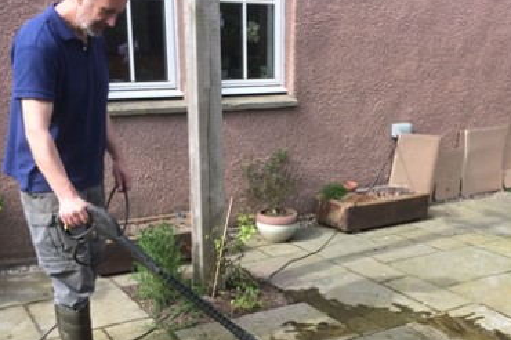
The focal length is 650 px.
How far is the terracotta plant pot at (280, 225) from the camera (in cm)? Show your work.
Opposite edges: (255, 225), (299, 225)
Physical size ≈ 34.7 cm
Size in the image = 299 - 255 = 44 px
Distance from the camera = focal length × physical size / size in the image = 650 × 34.7 / 44 = 512.6 cm
